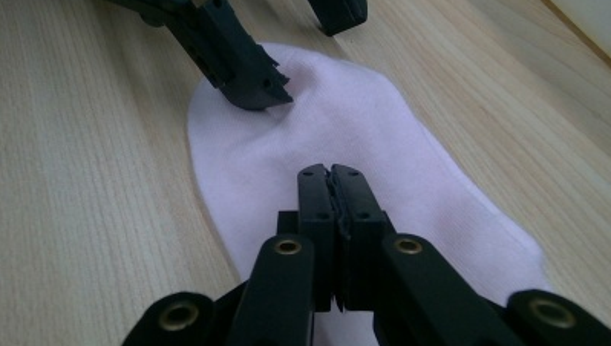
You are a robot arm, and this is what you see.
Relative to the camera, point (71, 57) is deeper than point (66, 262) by 4 centimeters.
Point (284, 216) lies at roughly 8 centimeters from the camera.
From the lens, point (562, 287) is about 11 centimeters away.
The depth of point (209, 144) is 12 centimeters.
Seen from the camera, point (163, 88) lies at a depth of 13 centimeters.
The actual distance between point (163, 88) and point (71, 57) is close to 4 centimeters.
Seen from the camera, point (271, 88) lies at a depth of 12 centimeters.
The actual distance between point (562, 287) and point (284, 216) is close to 10 centimeters.
